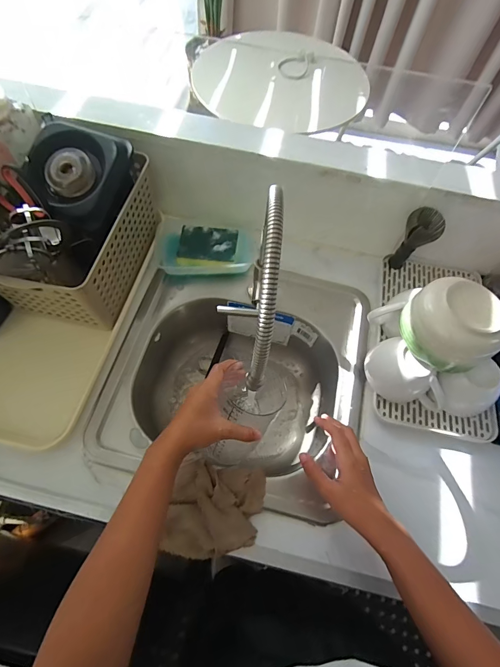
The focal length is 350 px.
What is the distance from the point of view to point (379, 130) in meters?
1.774

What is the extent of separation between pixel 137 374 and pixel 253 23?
1.810 meters

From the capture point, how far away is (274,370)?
66.8 centimetres

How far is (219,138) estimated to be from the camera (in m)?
0.523

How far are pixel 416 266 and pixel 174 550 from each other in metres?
0.573

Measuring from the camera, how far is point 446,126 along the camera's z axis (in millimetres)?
1681

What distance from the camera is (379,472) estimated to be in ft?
1.595

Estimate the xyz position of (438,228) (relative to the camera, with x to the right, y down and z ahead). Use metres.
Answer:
(0.281, -0.158, 0.521)

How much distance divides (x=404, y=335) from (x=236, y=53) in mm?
1153

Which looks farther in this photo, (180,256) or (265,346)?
(180,256)

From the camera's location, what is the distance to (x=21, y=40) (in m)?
1.338

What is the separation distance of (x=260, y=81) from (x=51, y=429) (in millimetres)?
1122

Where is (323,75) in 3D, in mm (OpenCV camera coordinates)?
(231, -812, 1098)

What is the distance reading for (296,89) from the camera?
1056 millimetres

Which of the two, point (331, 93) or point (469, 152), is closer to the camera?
point (331, 93)

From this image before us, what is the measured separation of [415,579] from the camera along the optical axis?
331mm

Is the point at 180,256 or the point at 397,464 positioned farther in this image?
the point at 180,256

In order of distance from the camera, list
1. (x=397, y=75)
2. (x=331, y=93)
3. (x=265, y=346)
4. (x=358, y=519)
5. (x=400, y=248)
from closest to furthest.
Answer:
(x=265, y=346)
(x=358, y=519)
(x=400, y=248)
(x=331, y=93)
(x=397, y=75)

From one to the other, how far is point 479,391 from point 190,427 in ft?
1.273

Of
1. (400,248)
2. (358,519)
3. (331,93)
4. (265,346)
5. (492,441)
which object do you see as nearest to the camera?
(265,346)

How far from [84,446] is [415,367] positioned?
462 millimetres

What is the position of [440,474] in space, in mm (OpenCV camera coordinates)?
(260, 193, 477)

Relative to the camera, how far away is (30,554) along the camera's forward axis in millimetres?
1001
